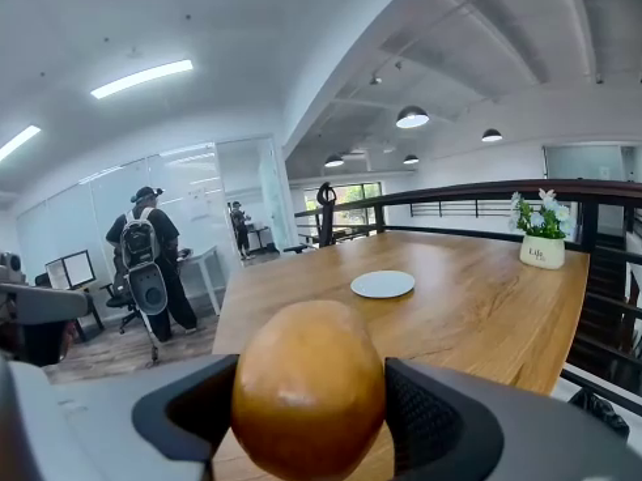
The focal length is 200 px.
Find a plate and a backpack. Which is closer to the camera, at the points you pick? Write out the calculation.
Plate: pixel (383, 284), depth ≈ 46.5 cm
Backpack: pixel (145, 264), depth ≈ 141.3 cm
Depths: 46.5 < 141.3
Answer: plate
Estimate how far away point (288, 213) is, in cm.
328.1
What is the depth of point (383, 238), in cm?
101.3
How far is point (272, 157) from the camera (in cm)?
306.2
